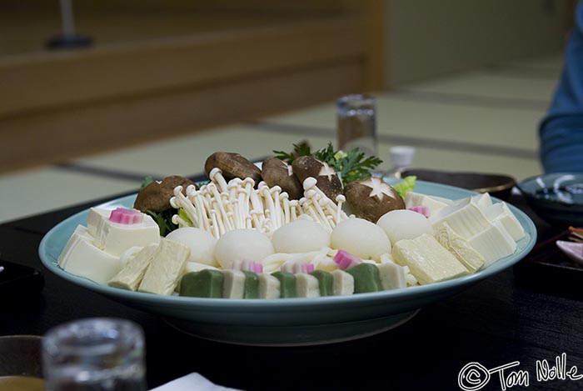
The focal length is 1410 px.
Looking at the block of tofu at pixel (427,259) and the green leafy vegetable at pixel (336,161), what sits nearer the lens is the block of tofu.
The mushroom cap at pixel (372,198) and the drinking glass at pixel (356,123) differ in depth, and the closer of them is the mushroom cap.
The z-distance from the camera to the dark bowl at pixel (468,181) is 1.62 m.
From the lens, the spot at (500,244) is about 1.21 m away.
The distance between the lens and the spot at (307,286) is 1.12 m.
